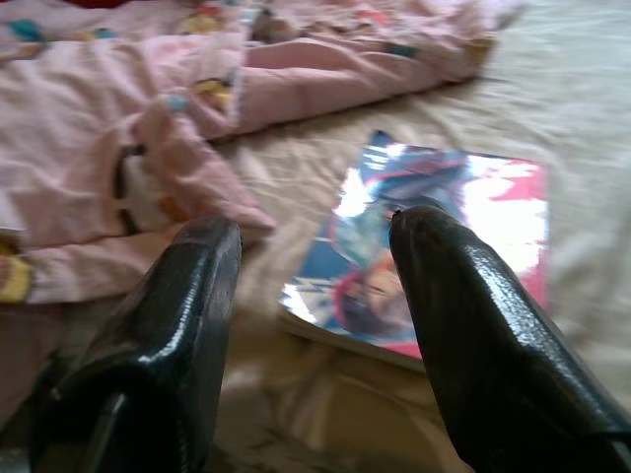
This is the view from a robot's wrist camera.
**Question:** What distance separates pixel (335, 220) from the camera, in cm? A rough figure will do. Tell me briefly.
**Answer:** Roughly 30cm.

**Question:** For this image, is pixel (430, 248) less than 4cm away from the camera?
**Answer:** no

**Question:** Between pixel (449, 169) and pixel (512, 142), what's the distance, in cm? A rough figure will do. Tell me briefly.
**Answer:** Just about 10cm.

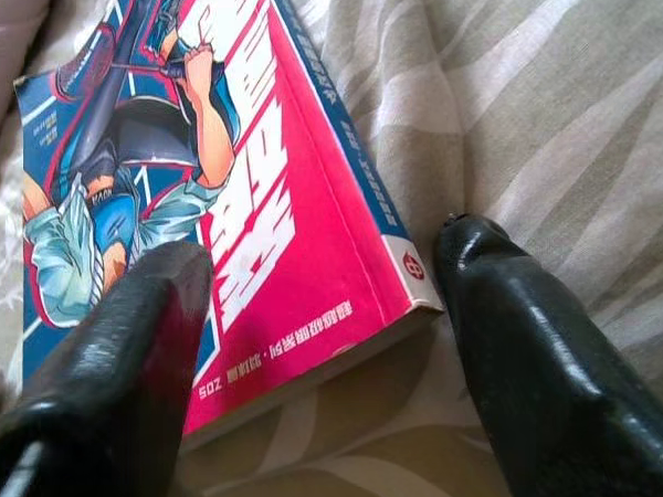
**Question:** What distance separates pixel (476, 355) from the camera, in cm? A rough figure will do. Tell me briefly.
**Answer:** Roughly 8cm.

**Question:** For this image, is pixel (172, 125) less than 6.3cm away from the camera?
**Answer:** no

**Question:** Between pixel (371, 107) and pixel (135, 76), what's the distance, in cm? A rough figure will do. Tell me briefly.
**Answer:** Just about 12cm.

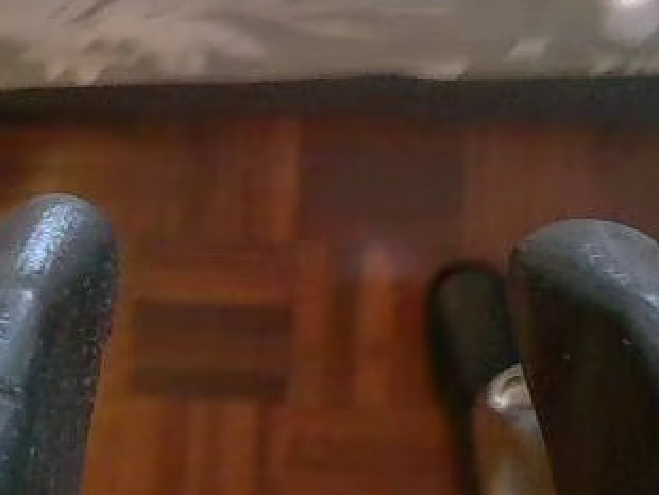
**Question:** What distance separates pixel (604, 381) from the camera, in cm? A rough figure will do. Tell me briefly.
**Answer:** Roughly 8cm.

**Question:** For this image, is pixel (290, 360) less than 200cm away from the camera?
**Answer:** yes

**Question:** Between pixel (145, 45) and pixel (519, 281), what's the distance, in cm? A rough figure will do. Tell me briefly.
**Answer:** Just about 24cm.

